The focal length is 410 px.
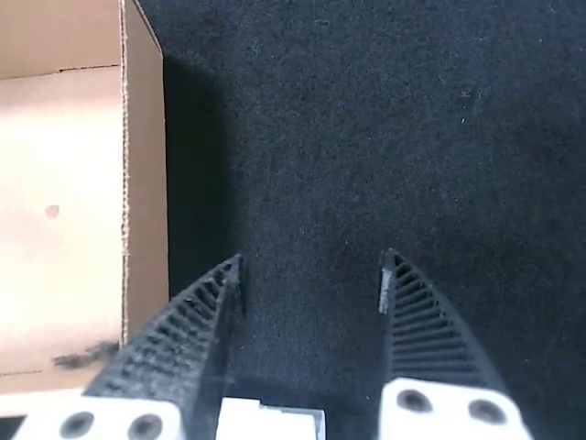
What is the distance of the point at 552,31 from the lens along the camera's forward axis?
7.72 inches

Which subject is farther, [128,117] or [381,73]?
[381,73]

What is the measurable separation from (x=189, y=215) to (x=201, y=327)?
8.8 centimetres

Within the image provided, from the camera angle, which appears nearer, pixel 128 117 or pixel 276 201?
pixel 128 117

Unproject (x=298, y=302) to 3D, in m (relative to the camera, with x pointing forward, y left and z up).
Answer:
(0.172, -0.005, -0.036)

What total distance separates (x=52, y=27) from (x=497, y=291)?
0.213 m

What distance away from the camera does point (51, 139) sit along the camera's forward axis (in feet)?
0.649

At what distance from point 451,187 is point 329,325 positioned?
80mm

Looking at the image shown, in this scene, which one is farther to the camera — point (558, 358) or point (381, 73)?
point (381, 73)

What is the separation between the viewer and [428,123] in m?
0.188

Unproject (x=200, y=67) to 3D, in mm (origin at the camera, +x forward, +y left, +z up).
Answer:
(202, 42, 72)

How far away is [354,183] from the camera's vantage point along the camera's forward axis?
0.183 m

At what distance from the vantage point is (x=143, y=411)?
0.079 m

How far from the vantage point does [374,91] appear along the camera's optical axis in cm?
19.3

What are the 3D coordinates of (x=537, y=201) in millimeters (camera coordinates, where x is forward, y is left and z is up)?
(177, -106, 6)

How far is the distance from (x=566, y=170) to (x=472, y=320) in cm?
7.7

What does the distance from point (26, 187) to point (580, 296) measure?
0.806ft

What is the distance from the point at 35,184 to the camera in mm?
195

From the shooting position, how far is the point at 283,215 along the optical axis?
18.1 centimetres

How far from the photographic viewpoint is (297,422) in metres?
0.166

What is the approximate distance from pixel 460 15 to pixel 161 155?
15.7 cm
